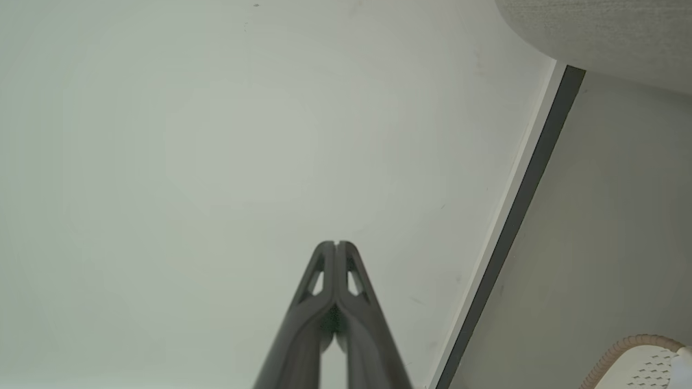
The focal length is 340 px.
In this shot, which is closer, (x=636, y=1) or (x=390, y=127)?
(x=636, y=1)

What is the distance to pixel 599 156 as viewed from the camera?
597mm

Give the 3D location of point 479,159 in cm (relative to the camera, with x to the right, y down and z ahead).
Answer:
(27.5, -7.2, 70.8)

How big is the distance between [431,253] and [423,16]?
0.493 metres

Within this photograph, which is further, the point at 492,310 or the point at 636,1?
the point at 492,310

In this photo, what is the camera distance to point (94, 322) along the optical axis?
80.6 centimetres

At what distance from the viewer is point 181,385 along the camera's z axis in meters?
0.939

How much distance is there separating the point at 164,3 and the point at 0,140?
1.358 ft

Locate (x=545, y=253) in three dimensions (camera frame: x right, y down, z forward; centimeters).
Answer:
(42.2, 12.5, 69.9)

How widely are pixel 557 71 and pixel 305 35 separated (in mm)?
458

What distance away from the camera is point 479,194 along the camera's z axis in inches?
29.23

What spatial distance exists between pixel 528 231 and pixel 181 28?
2.598ft

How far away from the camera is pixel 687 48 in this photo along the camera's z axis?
0.191m

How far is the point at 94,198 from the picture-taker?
667 millimetres

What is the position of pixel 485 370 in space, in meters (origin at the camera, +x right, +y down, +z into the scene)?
(0.375, 0.474, 0.856)

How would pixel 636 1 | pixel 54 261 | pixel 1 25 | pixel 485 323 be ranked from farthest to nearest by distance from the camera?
pixel 485 323 → pixel 54 261 → pixel 1 25 → pixel 636 1

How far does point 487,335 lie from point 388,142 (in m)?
0.592

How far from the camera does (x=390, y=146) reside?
2.224 ft

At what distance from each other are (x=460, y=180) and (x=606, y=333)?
0.377 m

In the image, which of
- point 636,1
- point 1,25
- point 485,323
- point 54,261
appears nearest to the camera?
point 636,1

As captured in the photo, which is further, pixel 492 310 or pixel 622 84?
pixel 492 310

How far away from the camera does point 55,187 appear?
0.649 m

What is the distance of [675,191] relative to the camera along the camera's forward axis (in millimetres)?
460
